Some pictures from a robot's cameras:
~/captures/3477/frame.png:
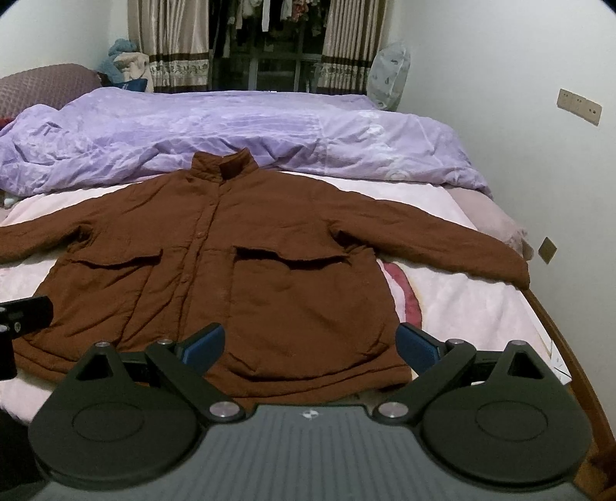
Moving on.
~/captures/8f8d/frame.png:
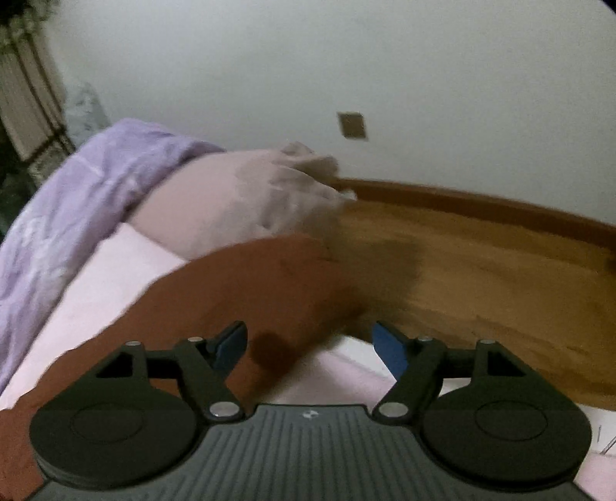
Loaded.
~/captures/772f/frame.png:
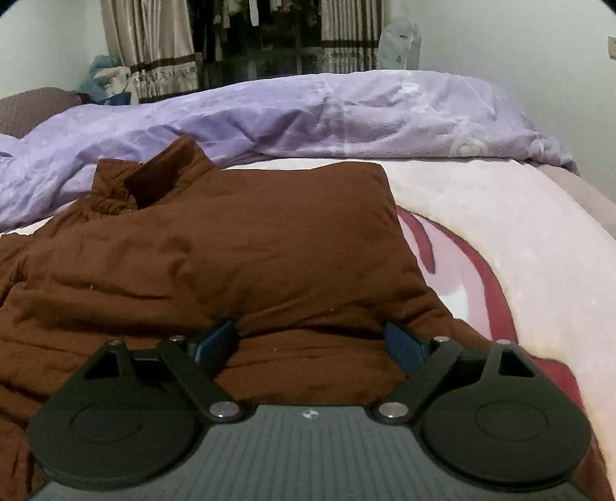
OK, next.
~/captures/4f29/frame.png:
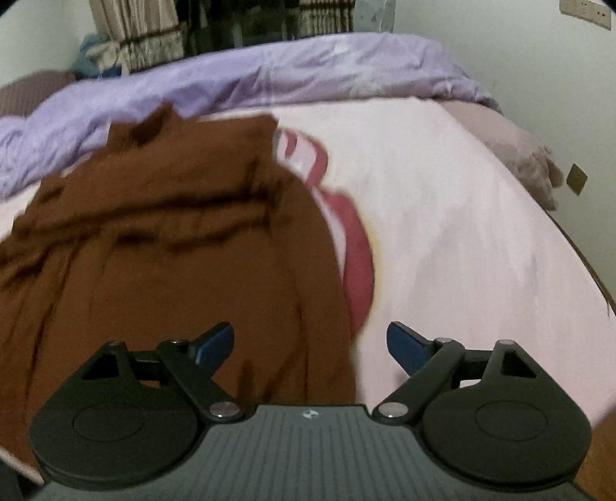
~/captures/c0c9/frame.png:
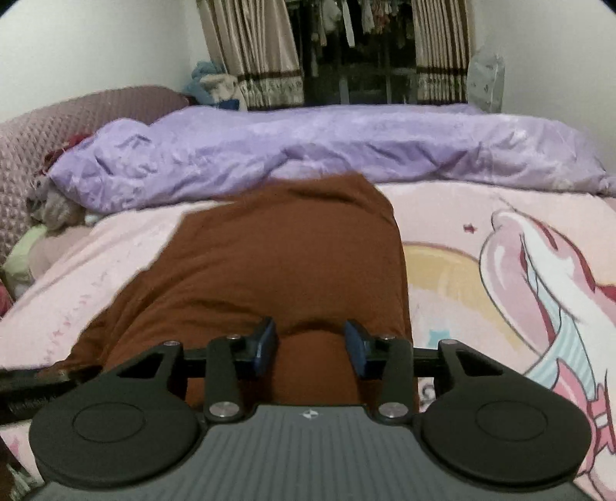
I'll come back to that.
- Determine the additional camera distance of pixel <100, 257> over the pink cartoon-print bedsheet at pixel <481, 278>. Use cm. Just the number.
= 16
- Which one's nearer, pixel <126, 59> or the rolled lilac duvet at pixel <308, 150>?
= rolled lilac duvet at pixel <308, 150>
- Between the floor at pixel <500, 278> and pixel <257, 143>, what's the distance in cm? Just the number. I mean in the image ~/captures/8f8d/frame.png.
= 95
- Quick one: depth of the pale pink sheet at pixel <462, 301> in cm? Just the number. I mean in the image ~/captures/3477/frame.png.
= 40
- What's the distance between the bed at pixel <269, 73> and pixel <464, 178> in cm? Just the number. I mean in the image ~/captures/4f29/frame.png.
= 43
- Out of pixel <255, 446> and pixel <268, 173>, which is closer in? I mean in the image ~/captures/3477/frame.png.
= pixel <255, 446>
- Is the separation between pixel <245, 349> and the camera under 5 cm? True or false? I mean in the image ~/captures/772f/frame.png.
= false
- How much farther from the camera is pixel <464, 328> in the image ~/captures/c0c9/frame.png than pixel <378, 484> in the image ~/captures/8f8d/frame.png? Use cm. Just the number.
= 21
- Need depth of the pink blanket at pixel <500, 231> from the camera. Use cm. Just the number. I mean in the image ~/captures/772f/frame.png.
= 23
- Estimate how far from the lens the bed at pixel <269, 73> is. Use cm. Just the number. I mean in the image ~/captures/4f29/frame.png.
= 49
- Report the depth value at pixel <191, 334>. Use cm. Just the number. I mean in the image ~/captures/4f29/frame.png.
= 17
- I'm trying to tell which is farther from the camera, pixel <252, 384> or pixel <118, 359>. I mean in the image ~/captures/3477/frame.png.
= pixel <252, 384>
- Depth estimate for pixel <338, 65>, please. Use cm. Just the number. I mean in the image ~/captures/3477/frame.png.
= 204
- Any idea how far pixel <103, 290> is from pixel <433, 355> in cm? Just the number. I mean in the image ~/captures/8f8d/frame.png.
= 33
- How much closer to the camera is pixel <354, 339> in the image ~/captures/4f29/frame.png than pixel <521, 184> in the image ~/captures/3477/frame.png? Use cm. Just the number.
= 85
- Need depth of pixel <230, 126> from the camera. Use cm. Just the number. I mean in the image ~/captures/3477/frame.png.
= 77
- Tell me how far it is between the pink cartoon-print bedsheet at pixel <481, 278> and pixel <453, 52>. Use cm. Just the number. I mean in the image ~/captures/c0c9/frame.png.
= 238
